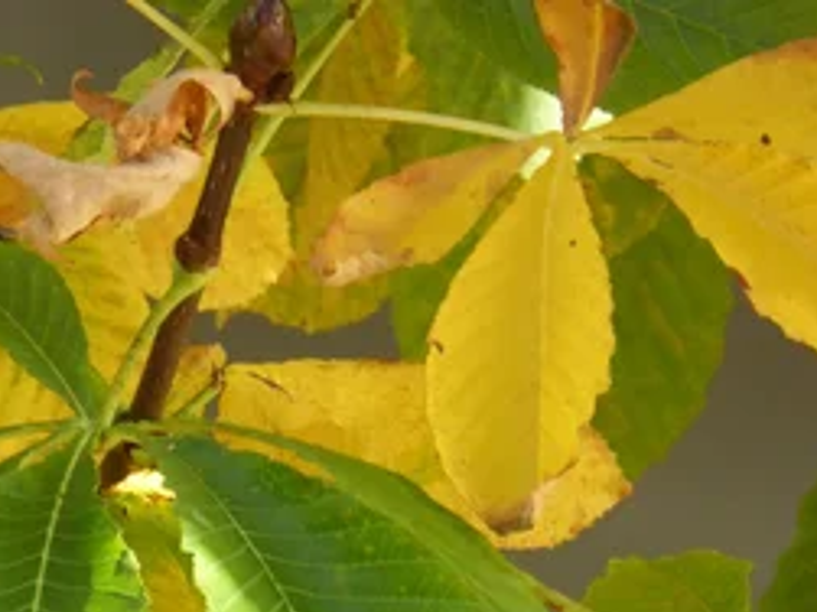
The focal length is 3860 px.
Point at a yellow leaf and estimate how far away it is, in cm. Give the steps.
Location: (401, 444)
Opposite edges: (222, 389), (613, 506)
Apparent span = sqrt((613 - 222)^2 + (506 - 389)^2) = 408 px
Physical span: about 10.6 cm
Depth = focal length * physical span / apparent span = 3860 * 10.6 / 408 = 100.3 cm
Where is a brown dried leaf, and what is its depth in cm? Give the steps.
Location: (92, 190)
Opposite edges: (8, 170), (200, 170)
Apparent span = 200 - 8 = 192 px
Physical span: about 4.0 cm
Depth = focal length * physical span / apparent span = 3860 * 4.0 / 192 = 80.4 cm
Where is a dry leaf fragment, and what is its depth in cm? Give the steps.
Location: (418, 213)
Opposite edges: (317, 268), (541, 141)
Apparent span = sqrt((541 - 317)^2 + (268 - 141)^2) = 257 px
Physical span: about 5.9 cm
Depth = focal length * physical span / apparent span = 3860 * 5.9 / 257 = 88.6 cm
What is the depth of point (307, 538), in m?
0.815
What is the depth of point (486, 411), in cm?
88.7
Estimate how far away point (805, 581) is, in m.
1.136
